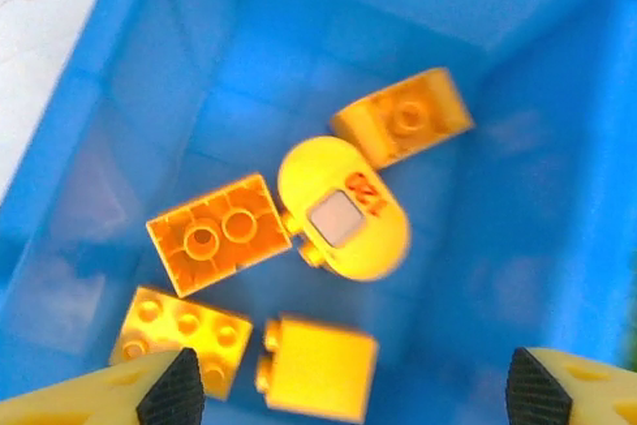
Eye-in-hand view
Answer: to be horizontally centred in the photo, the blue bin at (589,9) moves left.
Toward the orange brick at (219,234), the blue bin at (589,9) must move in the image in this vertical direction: down.
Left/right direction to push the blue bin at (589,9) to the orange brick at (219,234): left.
